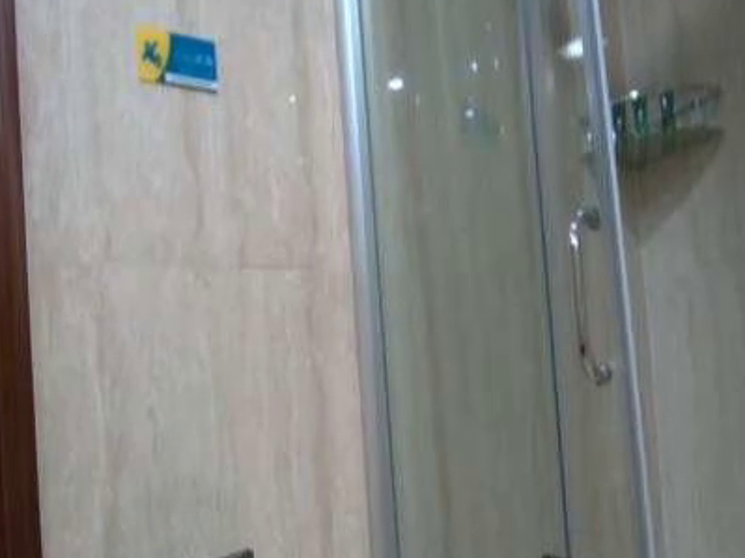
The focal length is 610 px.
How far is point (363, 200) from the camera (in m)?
1.061
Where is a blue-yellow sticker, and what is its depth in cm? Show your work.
Position in the image: (170, 58)
Endpoints: (137, 53), (217, 64)
Apparent size = √((217 − 137)² + (64 − 53)²) = 81 px
Physical size ≈ 11.8 cm
Distance from the camera = focal length × physical size ÷ apparent size = 610 × 11.8 ÷ 81 = 88.9 cm
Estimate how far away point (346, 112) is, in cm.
107.4
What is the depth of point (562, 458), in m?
0.743
